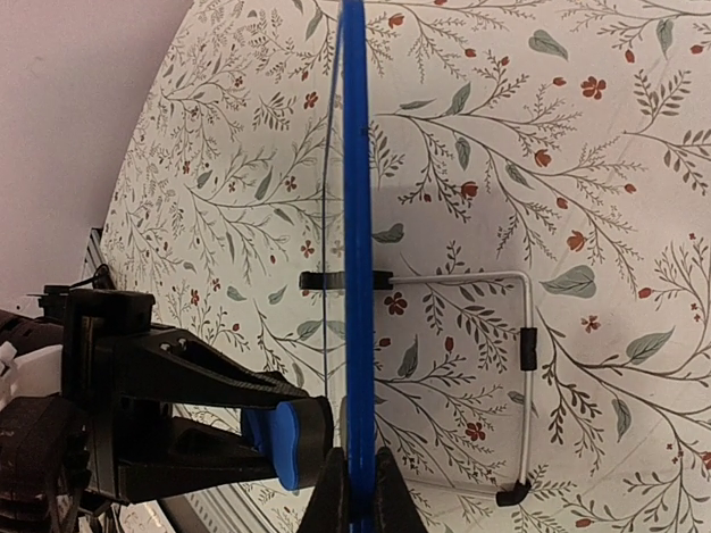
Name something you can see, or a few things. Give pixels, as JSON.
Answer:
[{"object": "thin wire stand", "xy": [528, 348]}]

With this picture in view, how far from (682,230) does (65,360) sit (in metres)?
0.31

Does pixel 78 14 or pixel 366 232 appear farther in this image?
pixel 78 14

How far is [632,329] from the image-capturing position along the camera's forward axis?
0.18m

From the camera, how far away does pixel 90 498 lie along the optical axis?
4.81 inches

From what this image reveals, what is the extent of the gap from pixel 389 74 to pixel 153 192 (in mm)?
383

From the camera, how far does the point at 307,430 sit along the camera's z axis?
0.436 ft

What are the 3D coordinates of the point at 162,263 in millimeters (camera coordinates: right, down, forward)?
(-252, -4, 465)

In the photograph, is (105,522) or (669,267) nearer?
(669,267)

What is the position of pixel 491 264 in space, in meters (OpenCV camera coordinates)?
(0.085, -0.001, 0.234)

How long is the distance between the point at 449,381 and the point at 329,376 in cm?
10.0

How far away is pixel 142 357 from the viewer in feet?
0.43

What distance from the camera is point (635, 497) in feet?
0.55

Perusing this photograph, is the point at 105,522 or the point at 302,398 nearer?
the point at 302,398

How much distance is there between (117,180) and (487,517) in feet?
2.58

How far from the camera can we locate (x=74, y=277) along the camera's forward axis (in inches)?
26.92

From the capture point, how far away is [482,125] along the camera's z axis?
24.0cm

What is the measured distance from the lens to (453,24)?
0.824ft
